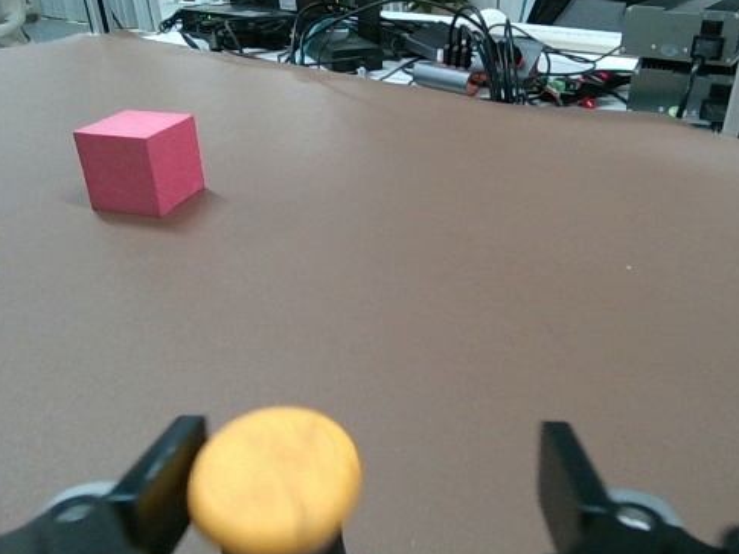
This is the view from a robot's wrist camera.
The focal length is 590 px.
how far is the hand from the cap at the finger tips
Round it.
5 cm
